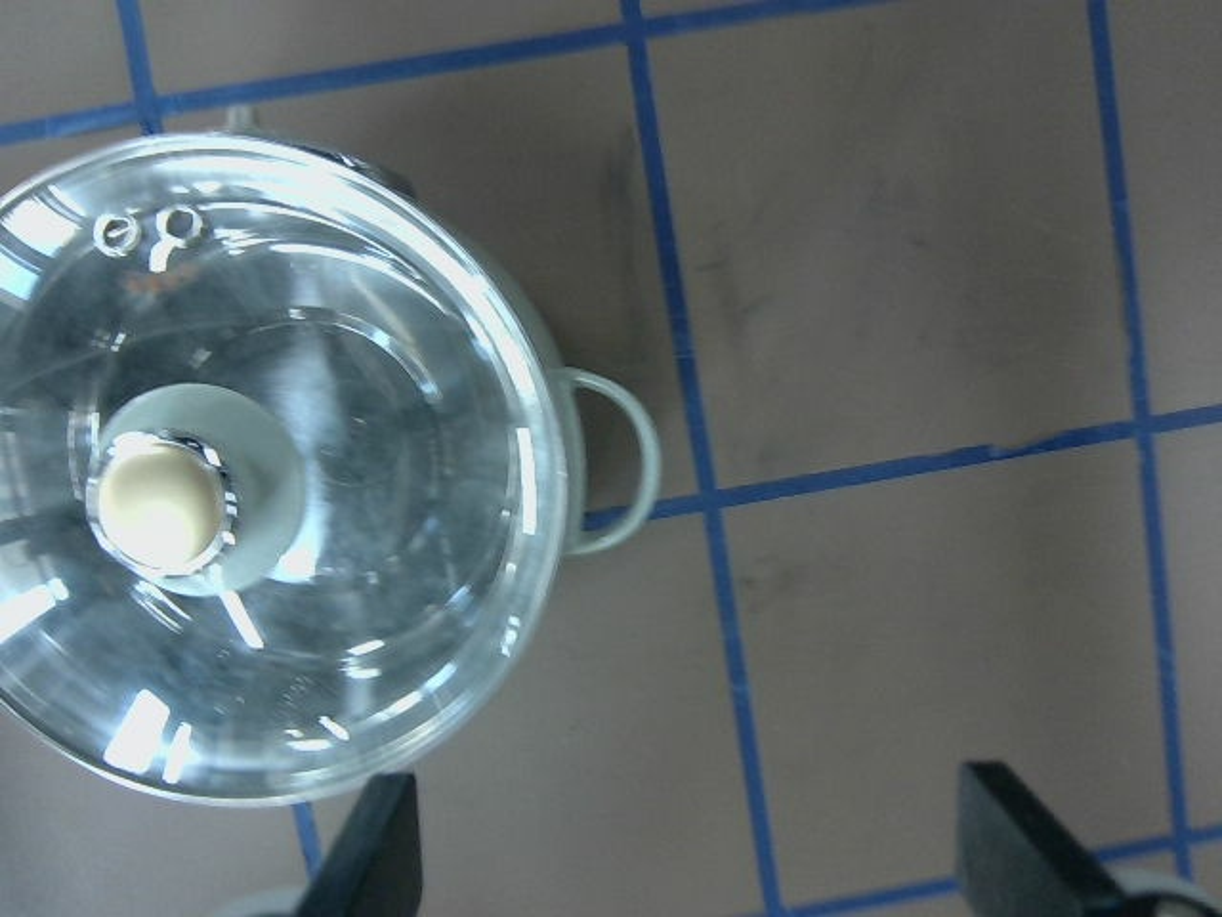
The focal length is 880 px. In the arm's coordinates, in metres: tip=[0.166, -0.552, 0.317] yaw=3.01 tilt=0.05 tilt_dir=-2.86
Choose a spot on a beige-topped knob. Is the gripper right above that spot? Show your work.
Beige-topped knob: pixel (159, 491)
Spot straight below the gripper: (615, 524)
Error right in the picture ≈ -0.145 m
Error up in the picture ≈ 0.043 m
Picture right, in the arm's axes = (cos(yaw), sin(yaw)) = (cos(3.01), sin(3.01)) = (-0.991, 0.131)
Picture up, in the arm's axes = (-sin(yaw), cos(yaw)) = (-0.131, -0.991)
Move = error right · picture right + error up · picture up = -0.145 · (-0.991, 0.131) + 0.043 · (-0.131, -0.991) = (0.138, -0.062) m
New position = tip + move = (0.166, -0.552) + (0.138, -0.062) = (0.304, -0.614) m
Distance to move = √(0.138² + (-0.062)²) = 0.151 m
Lined up (within 0.02 m)? 0.151 ≥ 0.02, so no
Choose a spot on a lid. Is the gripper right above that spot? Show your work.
Lid: pixel (281, 449)
Spot straight below the gripper: (615, 524)
Error right in the picture ≈ -0.122 m
Error up in the picture ≈ 0.053 m
Picture right, in the arm's axes = (cos(yaw), sin(yaw)) = (cos(3.01), sin(3.01)) = (-0.991, 0.131)
Picture up, in the arm's axes = (-sin(yaw), cos(yaw)) = (-0.131, -0.991)
Move = error right · picture right + error up · picture up = -0.122 · (-0.991, 0.131) + 0.053 · (-0.131, -0.991) = (0.114, -0.069) m
New position = tip + move = (0.166, -0.552) + (0.114, -0.069) = (0.280, -0.621) m
Distance to move = √(0.114² + (-0.069)²) = 0.133 m
Lined up (within 0.02 m)? 0.133 ≥ 0.02, so no
